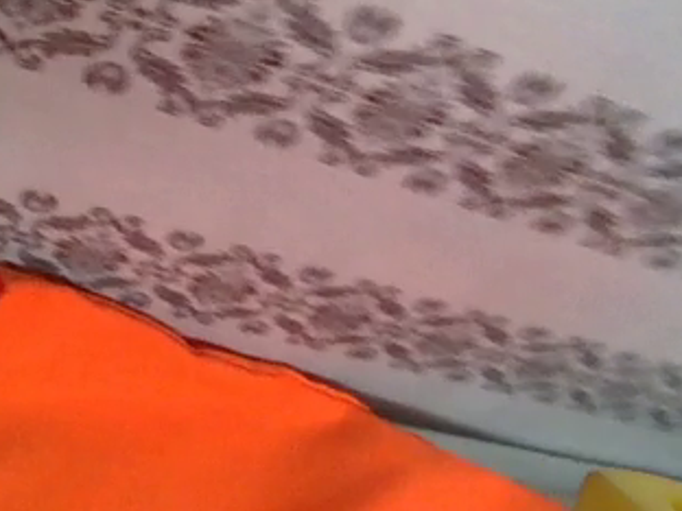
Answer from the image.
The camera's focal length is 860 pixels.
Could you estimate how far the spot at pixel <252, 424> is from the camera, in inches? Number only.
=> 16.4
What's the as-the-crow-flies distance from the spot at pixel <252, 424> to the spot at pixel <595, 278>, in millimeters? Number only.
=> 169
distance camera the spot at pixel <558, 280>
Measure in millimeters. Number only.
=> 378
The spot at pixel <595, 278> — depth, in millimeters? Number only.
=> 378
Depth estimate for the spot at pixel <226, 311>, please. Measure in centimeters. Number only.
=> 38.8
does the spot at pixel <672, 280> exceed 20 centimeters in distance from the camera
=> yes
